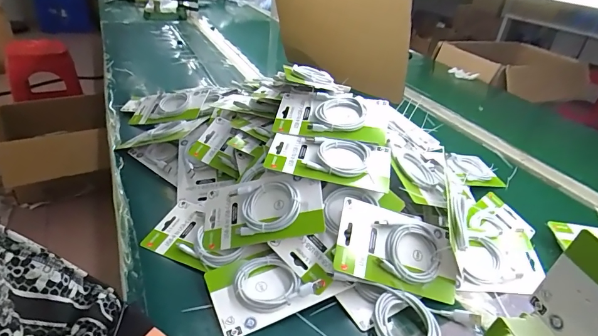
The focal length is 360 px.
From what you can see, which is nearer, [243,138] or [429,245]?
[429,245]

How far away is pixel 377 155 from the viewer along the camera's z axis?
22.02 inches

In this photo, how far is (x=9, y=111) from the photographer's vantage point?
2078mm

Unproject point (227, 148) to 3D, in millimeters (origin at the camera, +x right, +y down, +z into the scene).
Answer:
(-127, -35, 651)

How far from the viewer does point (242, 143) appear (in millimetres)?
631

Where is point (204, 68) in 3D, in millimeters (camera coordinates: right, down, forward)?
(-320, -335, 1229)

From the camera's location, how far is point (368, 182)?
530mm

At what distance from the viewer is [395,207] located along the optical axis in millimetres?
513

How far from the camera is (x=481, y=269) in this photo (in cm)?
52.3

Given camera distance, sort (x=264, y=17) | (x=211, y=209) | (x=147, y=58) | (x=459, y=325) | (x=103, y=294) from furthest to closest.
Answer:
(x=264, y=17) > (x=147, y=58) > (x=211, y=209) > (x=459, y=325) > (x=103, y=294)

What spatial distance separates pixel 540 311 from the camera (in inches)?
14.16

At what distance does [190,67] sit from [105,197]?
844 mm

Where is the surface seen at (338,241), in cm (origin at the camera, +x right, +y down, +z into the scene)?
(5.1, 9.5, 47.1)

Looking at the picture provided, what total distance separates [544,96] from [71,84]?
7.929 ft

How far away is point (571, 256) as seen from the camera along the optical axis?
338 mm

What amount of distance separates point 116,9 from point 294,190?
2044 mm

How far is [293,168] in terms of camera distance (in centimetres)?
52.4

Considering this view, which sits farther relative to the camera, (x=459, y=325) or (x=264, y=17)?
(x=264, y=17)

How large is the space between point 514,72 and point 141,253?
1.351 m

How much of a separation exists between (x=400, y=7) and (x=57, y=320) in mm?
766

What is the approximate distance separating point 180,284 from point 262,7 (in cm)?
218.5

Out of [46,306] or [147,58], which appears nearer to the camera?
[46,306]

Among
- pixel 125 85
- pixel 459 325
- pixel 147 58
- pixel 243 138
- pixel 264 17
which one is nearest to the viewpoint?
pixel 459 325
